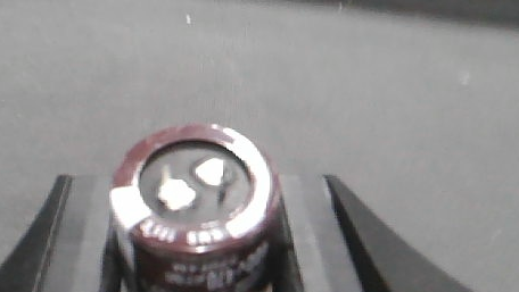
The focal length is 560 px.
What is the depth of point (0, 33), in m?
0.62
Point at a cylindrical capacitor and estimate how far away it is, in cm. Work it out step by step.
Position in the image: (194, 247)
Opposite edges: (114, 239), (282, 239)
Size in the image = 282 − 114 = 168 px
True size ≈ 2.9 cm
Distance = focal length × true size / size in the image = 560 × 2.9 / 168 = 9.7 cm
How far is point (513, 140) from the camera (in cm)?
54.0
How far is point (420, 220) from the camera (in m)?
0.42
